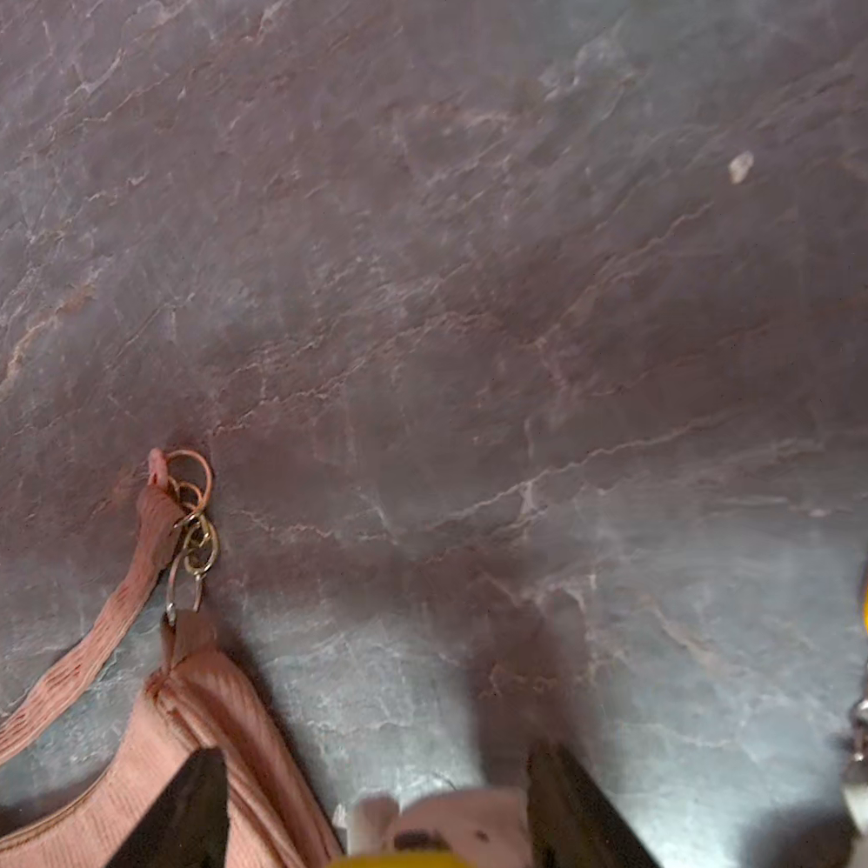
The distance from the gripper fingertips to the pink strap is what (cm)?
24.4 centimetres
